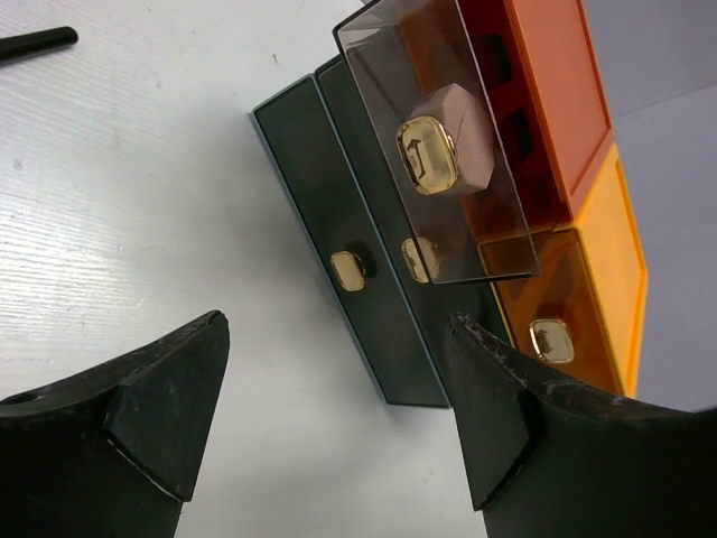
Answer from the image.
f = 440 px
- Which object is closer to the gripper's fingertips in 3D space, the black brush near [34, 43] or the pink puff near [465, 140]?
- the pink puff
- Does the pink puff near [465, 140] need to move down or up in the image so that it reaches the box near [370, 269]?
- down
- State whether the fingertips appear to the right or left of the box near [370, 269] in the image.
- left
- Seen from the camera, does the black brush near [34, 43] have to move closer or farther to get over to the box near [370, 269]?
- farther
